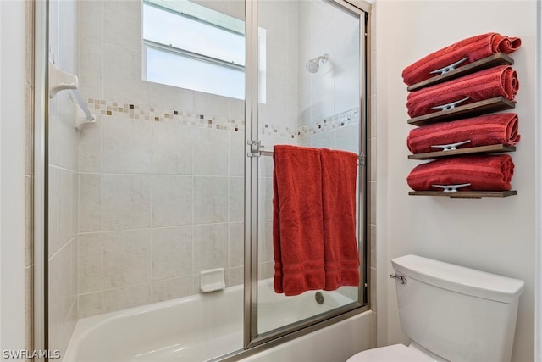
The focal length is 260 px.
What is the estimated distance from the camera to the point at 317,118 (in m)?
1.52

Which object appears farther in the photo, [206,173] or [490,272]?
[206,173]

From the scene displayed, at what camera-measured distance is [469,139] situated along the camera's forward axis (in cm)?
100

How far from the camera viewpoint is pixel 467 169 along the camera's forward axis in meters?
1.00

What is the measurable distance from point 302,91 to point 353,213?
2.45 feet

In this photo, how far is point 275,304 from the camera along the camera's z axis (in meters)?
1.26

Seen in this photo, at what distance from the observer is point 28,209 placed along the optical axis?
0.68 metres

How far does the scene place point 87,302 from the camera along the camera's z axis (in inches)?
53.5

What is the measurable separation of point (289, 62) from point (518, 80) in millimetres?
997

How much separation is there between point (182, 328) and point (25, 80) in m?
1.44

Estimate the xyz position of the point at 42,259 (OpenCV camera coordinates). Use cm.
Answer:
(-62, 21, 72)

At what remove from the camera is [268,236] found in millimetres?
1180

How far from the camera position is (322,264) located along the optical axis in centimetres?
120

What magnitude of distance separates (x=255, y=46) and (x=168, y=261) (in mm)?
1273

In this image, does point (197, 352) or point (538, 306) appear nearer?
point (538, 306)

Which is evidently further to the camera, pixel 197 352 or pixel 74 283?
pixel 197 352

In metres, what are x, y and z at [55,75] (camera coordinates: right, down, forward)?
(-0.64, -0.31, 0.78)

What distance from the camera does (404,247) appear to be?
1.38m

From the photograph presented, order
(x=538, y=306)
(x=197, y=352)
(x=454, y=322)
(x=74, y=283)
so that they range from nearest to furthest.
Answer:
(x=538, y=306) → (x=454, y=322) → (x=74, y=283) → (x=197, y=352)

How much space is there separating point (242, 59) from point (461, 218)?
130cm

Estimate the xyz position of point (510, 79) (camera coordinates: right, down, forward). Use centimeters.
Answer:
(85, -36, 94)

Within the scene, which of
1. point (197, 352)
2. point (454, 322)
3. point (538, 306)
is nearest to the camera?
point (538, 306)

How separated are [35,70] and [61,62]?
0.35 metres
